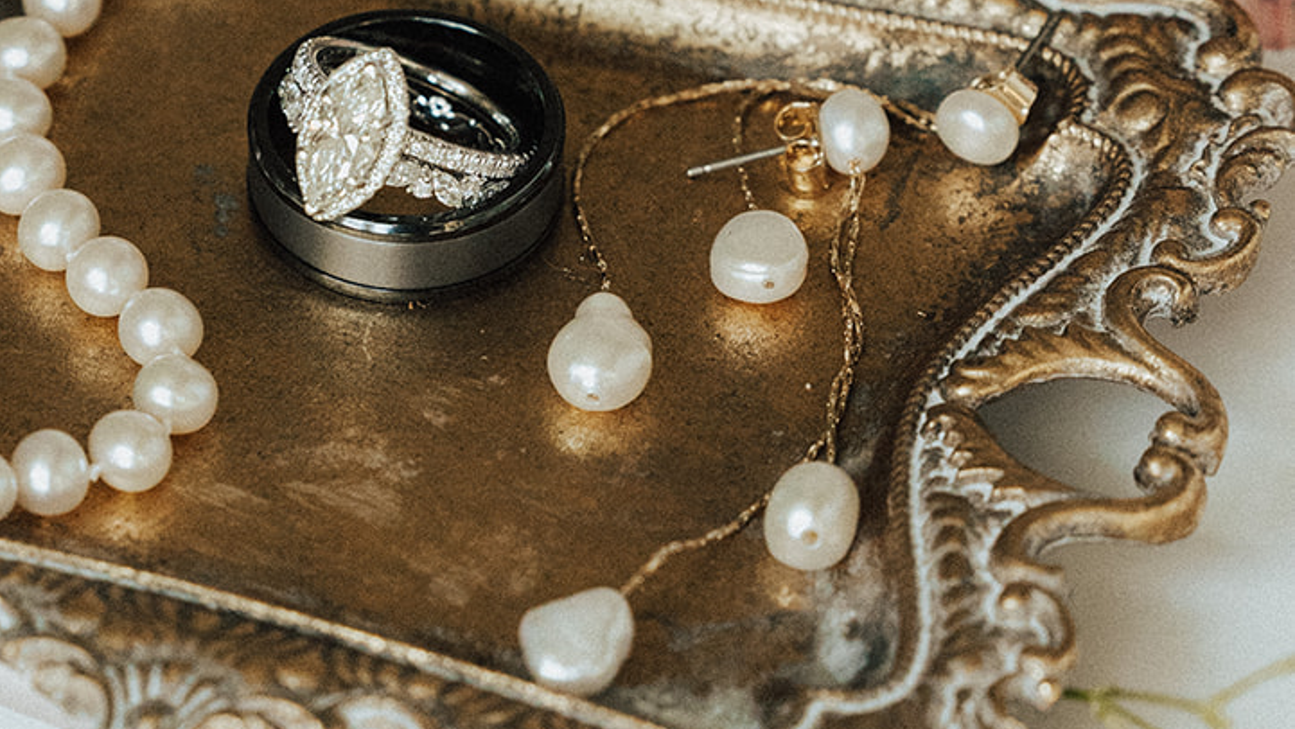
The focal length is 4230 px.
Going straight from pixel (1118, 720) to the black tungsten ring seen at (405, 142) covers 62 millimeters.
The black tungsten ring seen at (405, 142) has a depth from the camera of 295 millimeters.
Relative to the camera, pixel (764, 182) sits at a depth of 307 millimeters.
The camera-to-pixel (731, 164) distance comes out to 306 millimeters.
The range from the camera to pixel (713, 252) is 297 millimeters.
